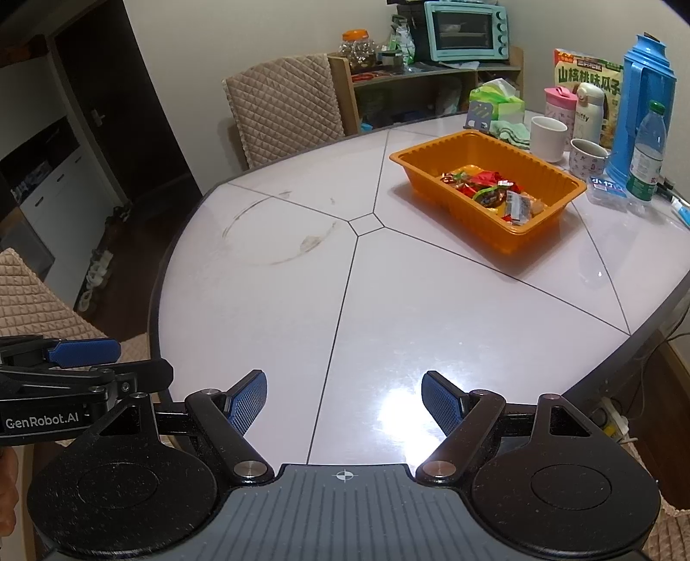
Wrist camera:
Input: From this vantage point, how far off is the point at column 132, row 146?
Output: Looks like 2259 mm.
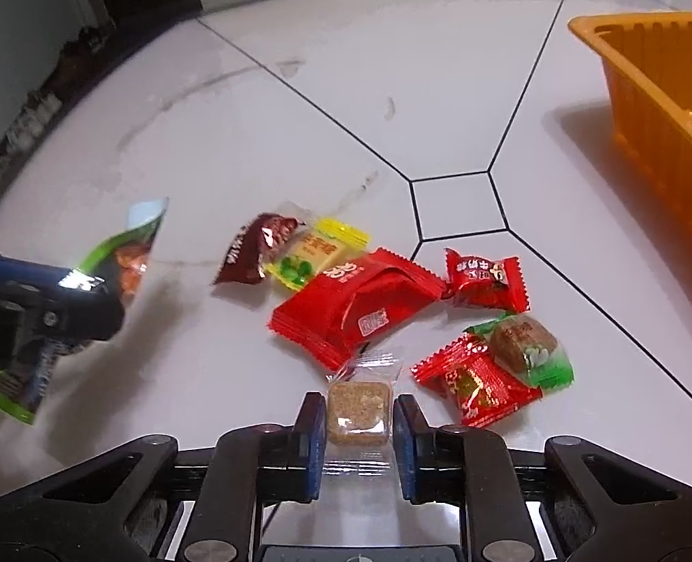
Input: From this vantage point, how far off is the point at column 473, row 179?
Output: Looks like 274 mm.
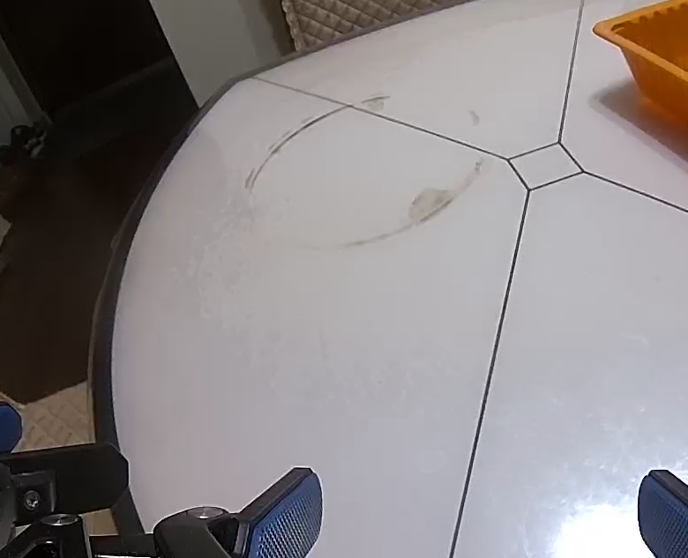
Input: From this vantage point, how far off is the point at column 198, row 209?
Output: Looks like 603 mm.
